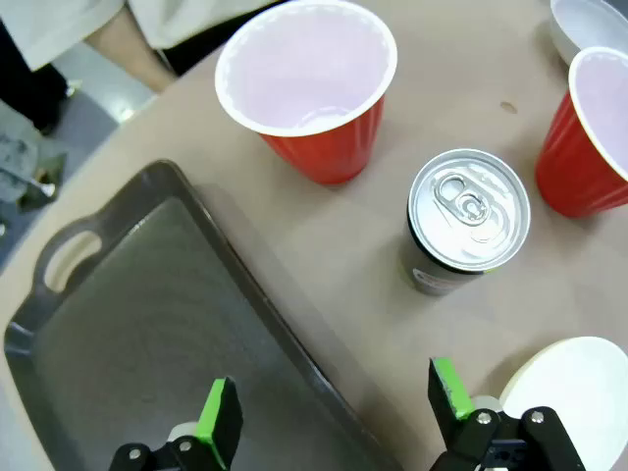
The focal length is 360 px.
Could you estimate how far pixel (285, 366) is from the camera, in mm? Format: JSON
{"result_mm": 224}
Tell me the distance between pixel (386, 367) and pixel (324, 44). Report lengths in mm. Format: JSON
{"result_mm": 208}
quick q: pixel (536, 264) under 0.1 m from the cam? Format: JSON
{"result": false}
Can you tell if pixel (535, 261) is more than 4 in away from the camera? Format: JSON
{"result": true}
